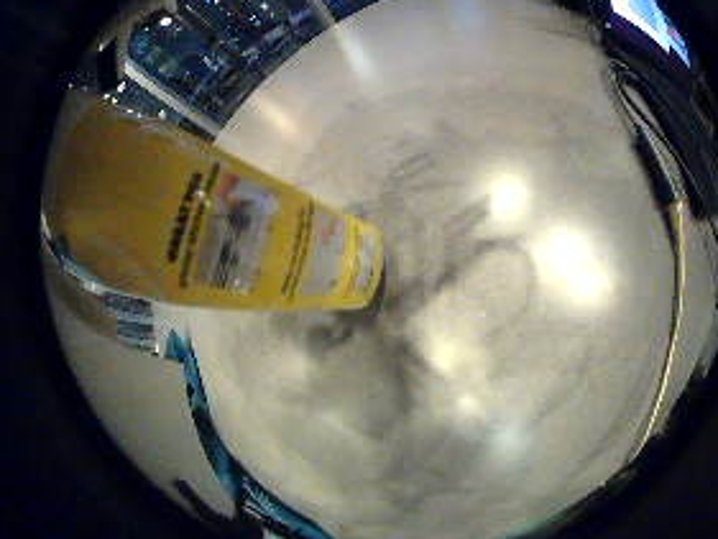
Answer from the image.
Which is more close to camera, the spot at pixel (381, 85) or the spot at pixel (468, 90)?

The spot at pixel (468, 90).

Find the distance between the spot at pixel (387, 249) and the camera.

About 118 mm.

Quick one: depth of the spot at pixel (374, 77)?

About 142 mm.

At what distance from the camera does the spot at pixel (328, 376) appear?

About 132 mm.

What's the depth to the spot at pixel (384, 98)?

About 131 mm.

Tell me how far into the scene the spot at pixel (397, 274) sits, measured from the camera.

About 113 mm.

